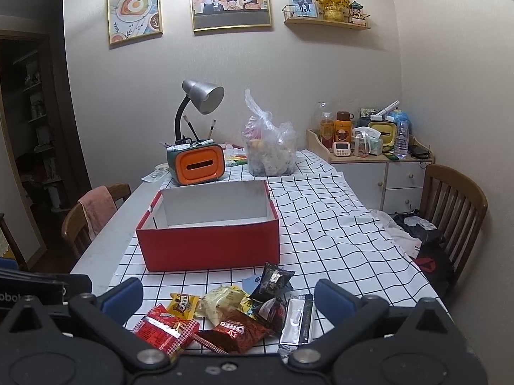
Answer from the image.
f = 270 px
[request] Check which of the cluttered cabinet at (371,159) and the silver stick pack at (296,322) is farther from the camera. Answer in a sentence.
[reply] In terms of distance to the camera, between the cluttered cabinet at (371,159) and the silver stick pack at (296,322) the larger belongs to the cluttered cabinet.
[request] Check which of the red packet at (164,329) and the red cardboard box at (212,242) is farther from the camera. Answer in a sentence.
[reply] In terms of distance to the camera, between the red packet at (164,329) and the red cardboard box at (212,242) the larger belongs to the red cardboard box.
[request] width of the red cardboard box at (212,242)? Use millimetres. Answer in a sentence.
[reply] In reality, the red cardboard box at (212,242) is 271 millimetres wide.
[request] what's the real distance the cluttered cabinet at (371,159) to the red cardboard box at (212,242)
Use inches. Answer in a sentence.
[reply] The distance of the cluttered cabinet at (371,159) from the red cardboard box at (212,242) is about 34.6 inches.
